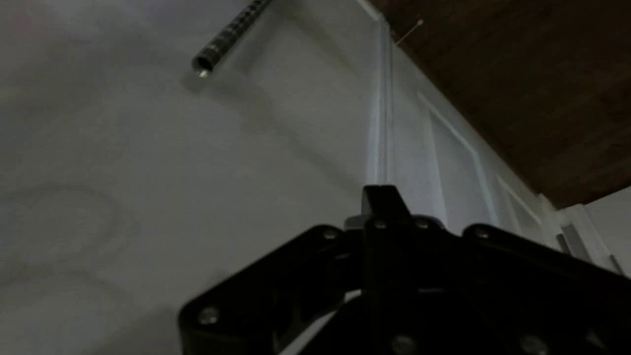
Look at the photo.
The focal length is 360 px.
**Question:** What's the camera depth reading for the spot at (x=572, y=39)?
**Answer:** About 102.7 cm.

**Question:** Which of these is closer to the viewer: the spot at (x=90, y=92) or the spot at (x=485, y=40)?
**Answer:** The spot at (x=90, y=92).

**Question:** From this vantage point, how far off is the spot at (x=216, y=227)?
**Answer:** About 32.6 cm.

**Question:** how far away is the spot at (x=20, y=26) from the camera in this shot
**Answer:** About 29.3 cm.

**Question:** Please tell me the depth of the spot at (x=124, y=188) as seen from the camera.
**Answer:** About 28.6 cm.

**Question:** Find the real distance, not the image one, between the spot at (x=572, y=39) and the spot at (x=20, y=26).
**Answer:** About 124.1 cm.

